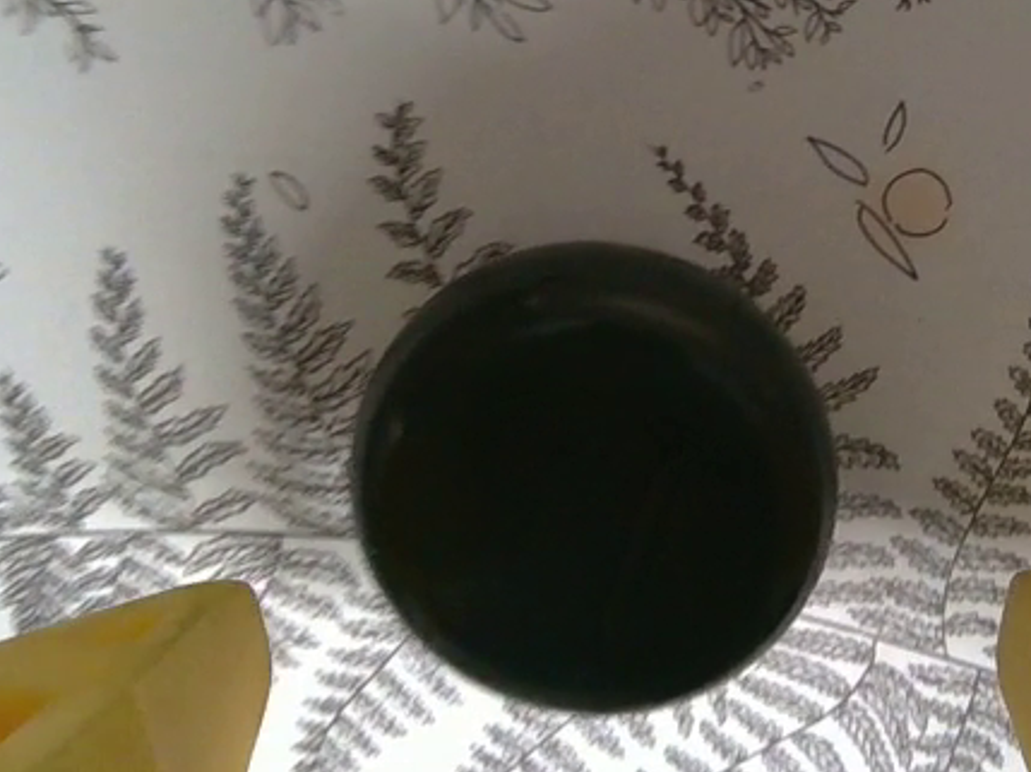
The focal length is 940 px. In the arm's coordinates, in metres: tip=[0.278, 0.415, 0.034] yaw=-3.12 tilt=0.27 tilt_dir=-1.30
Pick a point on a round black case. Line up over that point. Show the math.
Round black case: pixel (594, 467)
Where the gripper would land: (634, 619)
Error right in the image: about -0.004 m
Error up in the image: about 0.017 m
Image right, in the arm's axes = (cos(yaw), sin(yaw)) = (cos(-3.12), sin(-3.12)) = (-1.000, -0.022)
Image up, in the arm's axes = (-sin(yaw), cos(yaw)) = (0.022, -1.000)
Move = error right * image right + error up * image up = -0.004 * (-1.000, -0.022) + 0.017 * (0.022, -1.000) = (0.004, -0.017) m
Goal = tip + move = (0.278, 0.415) + (0.004, -0.017) = (0.282, 0.398) m
Distance to move = sqrt(0.004^2 + (-0.017)^2) = 0.017 m
Lined up before the move (within 0.02 m)? 0.017 < 0.02, so yes
